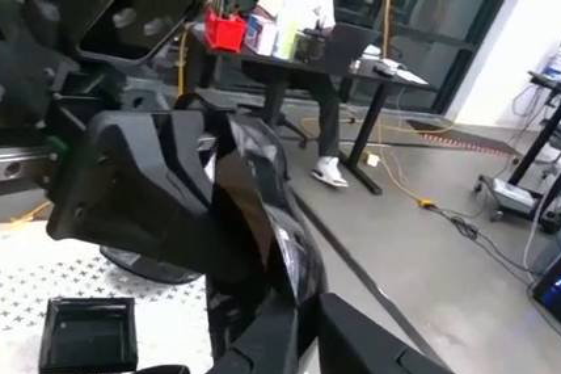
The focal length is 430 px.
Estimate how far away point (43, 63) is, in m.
0.162
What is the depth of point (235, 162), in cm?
13.8
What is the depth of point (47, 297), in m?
0.341
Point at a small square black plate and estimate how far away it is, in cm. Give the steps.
Location: (88, 341)
Edges: (42, 337), (135, 337)
Size in the image = 135 − 42 = 93 px
Real size ≈ 6.1 cm
Distance from the camera = focal length × real size ÷ size in the image = 430 × 6.1 ÷ 93 = 28.2 cm
